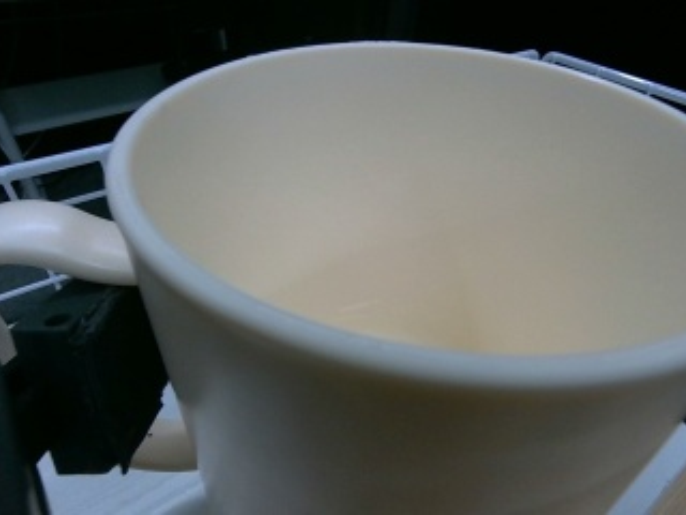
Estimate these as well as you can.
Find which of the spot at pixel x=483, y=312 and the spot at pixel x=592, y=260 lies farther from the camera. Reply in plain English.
The spot at pixel x=483, y=312, I'd say.
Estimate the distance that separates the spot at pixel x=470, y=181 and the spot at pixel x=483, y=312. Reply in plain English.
About 0.042 m.
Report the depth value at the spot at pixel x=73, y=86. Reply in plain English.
1.563 m.
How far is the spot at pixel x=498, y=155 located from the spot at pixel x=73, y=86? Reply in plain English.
About 1.789 m apart.
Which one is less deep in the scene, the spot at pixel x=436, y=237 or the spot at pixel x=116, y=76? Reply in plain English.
The spot at pixel x=436, y=237, by the look of it.
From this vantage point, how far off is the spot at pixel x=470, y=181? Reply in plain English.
It's 0.132 m away.
